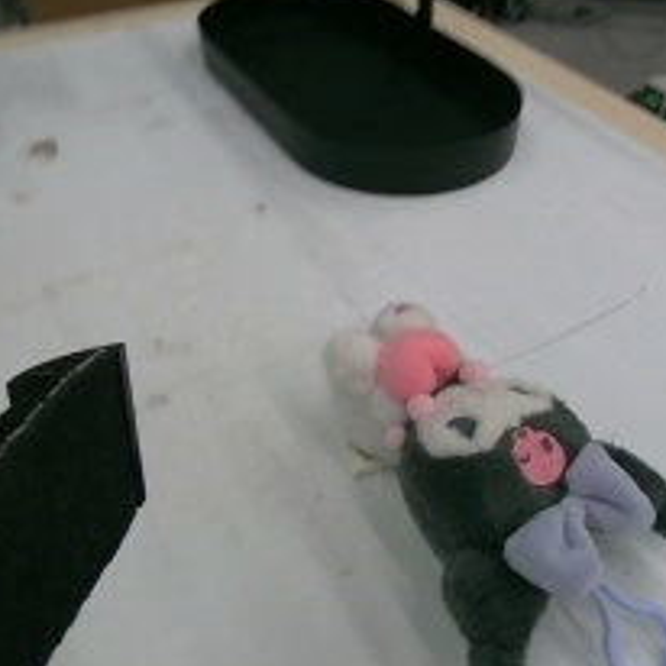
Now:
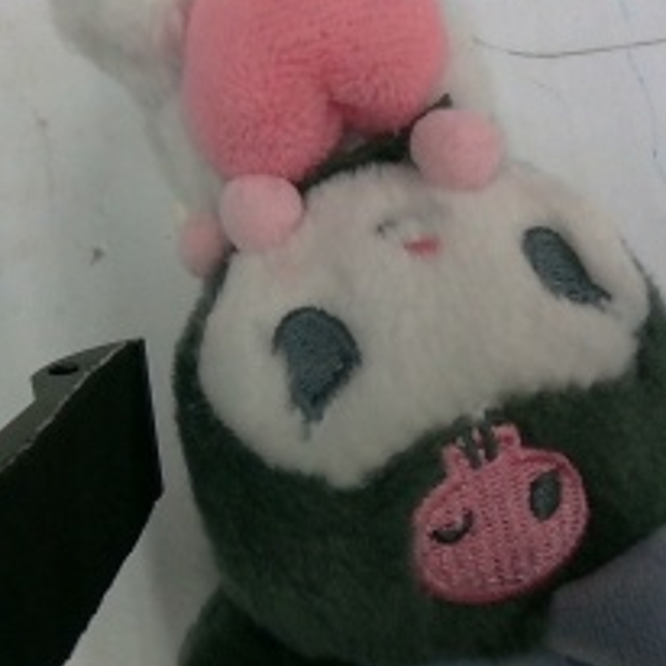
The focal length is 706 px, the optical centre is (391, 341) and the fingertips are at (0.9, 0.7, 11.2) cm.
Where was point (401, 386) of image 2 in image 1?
[493, 423]
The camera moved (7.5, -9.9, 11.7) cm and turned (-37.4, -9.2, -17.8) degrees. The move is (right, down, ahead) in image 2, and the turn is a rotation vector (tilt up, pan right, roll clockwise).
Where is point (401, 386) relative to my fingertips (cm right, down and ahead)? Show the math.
Match in image 1: (493, 423)
Lens distortion: small
Corrected for the turn = (493, 423) rotated by (37.4, 9.2, 17.8) degrees = (684, -21)
Disparity in y = -21 − 386 = -407 px
Pixels from centre = -21 − 341 = -362 px
Depth = (focal length × move down − pixels from centre × move ahead) / disparity = (706 × (-9.9) − (-362) × 11.7) / (-407) = (-6989.4 − (-4235.4)) / (-407) = -2754 / (-407) = 6.8 cm
Right of the camera = (x − centre x) × depth / focal length = (401 − 391) × 6.8 / 706 = 0.1 cm
Down from the camera = (y − centre y) × depth / focal length = (386 − 341) × 6.8 / 706 = 0.4 cm
Offset = (right, down, depth) − fingertips = (0.1, 0.4, 6.8) − (0.9, 0.7, 11.2) = (-0.8, -0.3, -4.4) cm
Between the fingers? maybe
